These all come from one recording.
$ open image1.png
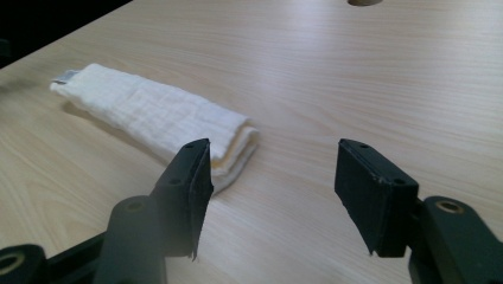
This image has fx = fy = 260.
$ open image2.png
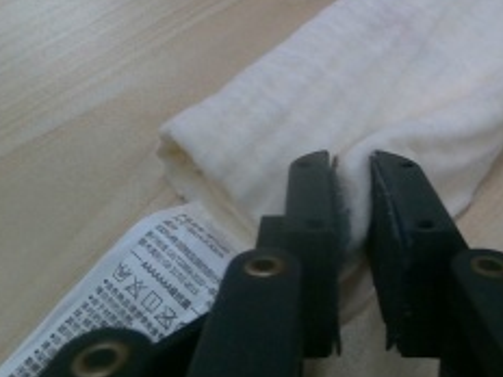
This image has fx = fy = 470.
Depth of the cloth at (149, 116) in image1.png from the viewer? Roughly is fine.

About 24 cm.

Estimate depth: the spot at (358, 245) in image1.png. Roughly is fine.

About 15 cm.

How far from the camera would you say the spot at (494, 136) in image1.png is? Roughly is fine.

About 18 cm.

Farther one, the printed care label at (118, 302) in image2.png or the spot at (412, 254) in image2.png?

The printed care label at (118, 302) in image2.png.

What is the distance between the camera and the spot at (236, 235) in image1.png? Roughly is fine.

About 17 cm.

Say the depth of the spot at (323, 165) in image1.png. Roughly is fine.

About 19 cm.

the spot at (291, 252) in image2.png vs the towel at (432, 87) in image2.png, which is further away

The towel at (432, 87) in image2.png.

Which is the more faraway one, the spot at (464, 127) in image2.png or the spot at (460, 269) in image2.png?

The spot at (464, 127) in image2.png.

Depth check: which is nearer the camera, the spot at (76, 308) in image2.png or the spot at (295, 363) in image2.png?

The spot at (295, 363) in image2.png.

